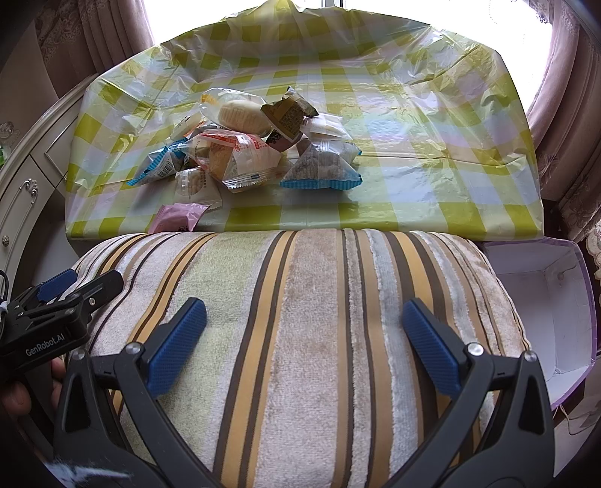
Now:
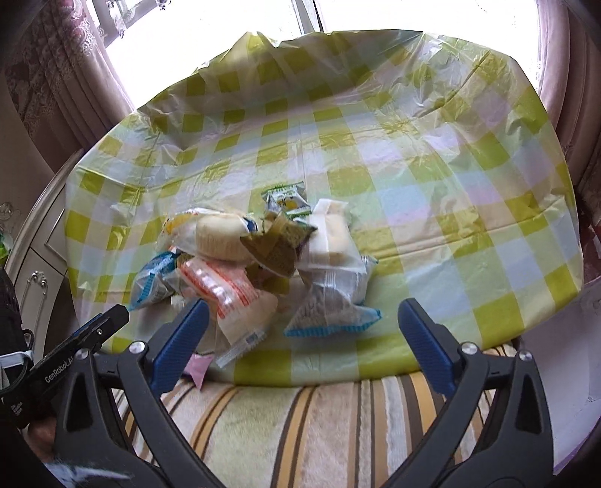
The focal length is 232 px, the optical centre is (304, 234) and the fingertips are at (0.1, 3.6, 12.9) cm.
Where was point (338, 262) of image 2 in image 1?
[332, 132]
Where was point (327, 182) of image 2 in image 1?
[325, 108]
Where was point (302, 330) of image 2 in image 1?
[296, 181]
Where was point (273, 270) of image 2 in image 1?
[282, 131]
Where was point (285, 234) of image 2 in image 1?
[298, 102]
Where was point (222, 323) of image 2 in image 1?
[237, 154]
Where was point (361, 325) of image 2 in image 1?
[345, 181]
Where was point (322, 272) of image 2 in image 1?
[319, 139]
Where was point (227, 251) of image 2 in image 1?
[246, 122]
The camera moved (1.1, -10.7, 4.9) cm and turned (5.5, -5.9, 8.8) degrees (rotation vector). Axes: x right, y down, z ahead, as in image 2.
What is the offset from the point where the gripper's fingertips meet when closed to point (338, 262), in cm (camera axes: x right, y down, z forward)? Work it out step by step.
In image 1: (332, 132)
Lens distortion: too large to triangulate
Depth by eye ≈ 17.2 cm
Right of the camera = (x - centre x) · depth / focal length = (338 - 304) · 17.2 / 232 = 2.5 cm
Down from the camera = (y - centre y) · depth / focal length = (262 - 234) · 17.2 / 232 = 2.1 cm
Offset = (right, down, depth) - fingertips = (2.5, 2.1, 17.2) - (0.1, 3.6, 12.9) = (2.4, -1.5, 4.3) cm
Between the fingers? no
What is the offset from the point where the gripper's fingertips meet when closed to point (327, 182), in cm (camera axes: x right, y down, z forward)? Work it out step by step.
In image 1: (325, 108)
Lens distortion: too large to triangulate
Depth by eye ≈ 30.1 cm
Right of the camera ≈ 3.1 cm
Down from the camera ≈ -6.9 cm
Offset = (right, down, depth) - fingertips = (3.1, -6.9, 30.1) - (0.1, 3.6, 12.9) = (3.0, -10.5, 17.2) cm
Between the fingers? no
